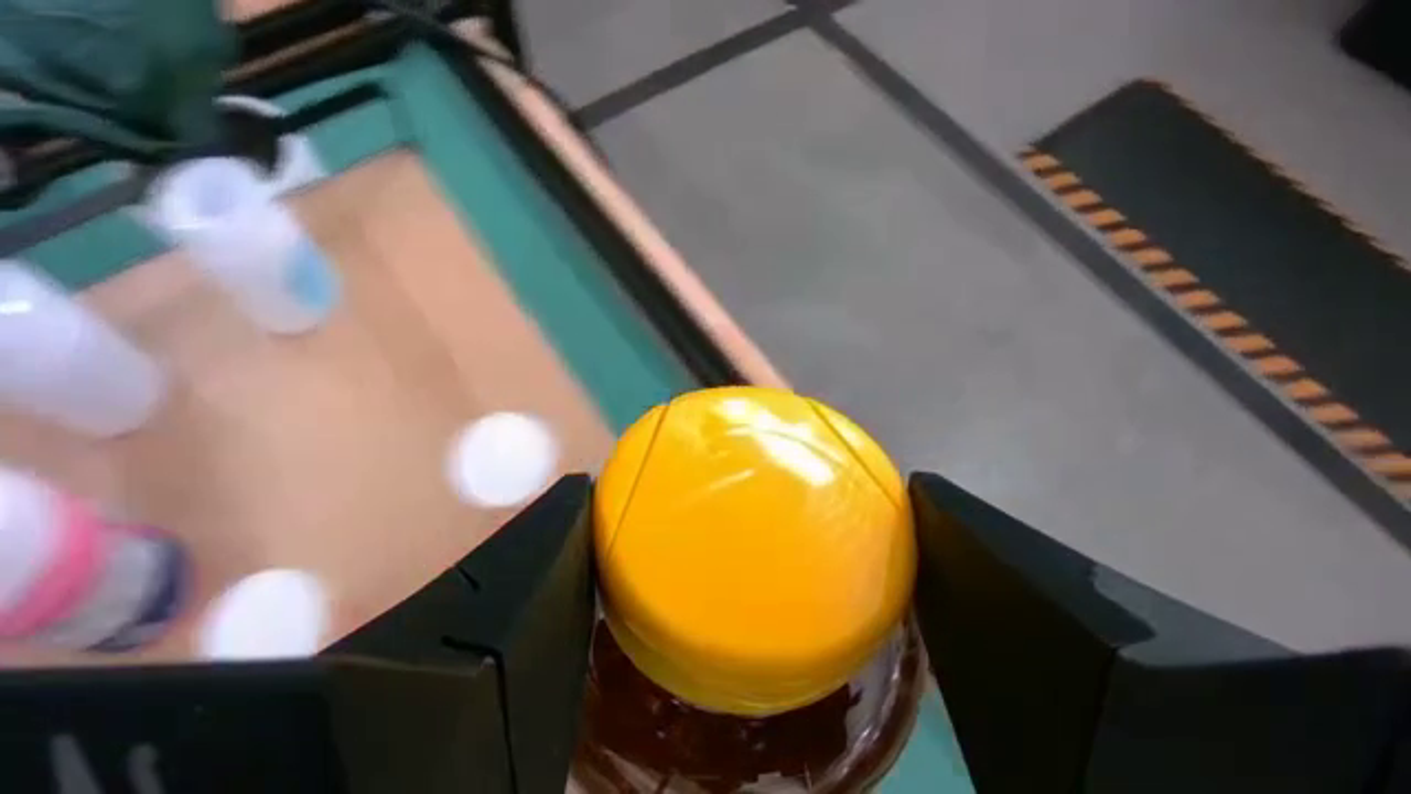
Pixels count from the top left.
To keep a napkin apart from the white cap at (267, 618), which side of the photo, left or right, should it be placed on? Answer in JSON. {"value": "right"}
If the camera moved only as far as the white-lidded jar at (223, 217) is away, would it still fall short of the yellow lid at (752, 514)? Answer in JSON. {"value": "no"}
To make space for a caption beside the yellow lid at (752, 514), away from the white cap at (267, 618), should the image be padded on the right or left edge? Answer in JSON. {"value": "right"}
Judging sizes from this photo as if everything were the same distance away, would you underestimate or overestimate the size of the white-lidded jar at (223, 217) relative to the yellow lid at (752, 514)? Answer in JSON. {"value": "underestimate"}
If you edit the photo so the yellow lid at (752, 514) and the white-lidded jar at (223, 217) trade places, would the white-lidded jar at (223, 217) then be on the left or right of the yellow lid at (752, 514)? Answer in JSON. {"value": "right"}
